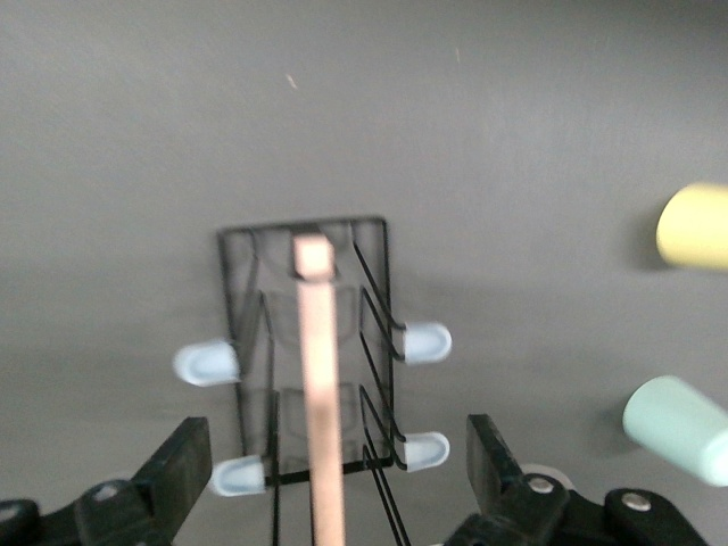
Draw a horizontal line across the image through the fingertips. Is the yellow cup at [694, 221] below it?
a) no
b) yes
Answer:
a
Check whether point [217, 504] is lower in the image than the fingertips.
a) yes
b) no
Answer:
a
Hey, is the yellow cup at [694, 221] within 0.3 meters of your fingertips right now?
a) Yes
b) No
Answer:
b
